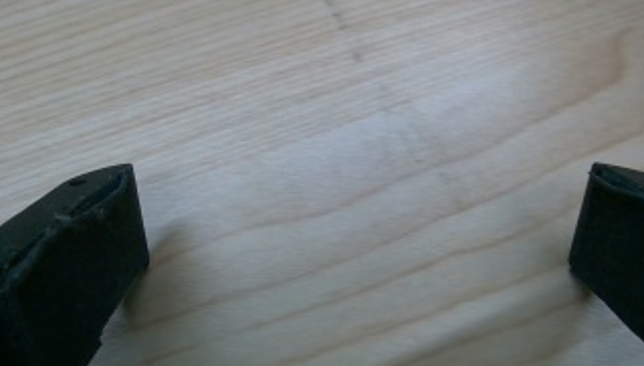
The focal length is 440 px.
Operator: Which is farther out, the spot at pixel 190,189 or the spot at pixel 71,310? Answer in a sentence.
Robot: That's the spot at pixel 190,189.
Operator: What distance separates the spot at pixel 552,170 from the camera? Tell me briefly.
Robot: Close to 10.2 centimetres.
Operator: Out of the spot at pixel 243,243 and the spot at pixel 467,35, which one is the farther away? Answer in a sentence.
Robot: It's the spot at pixel 467,35.
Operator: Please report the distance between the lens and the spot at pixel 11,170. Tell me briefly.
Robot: 10.2 centimetres or so.
